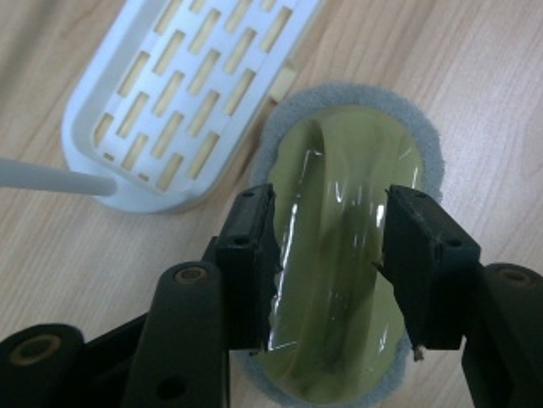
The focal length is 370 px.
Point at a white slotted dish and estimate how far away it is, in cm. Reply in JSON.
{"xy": [184, 94], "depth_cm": 16.1}
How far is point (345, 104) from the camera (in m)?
0.144
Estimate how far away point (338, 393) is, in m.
0.134
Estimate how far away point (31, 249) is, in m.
0.175
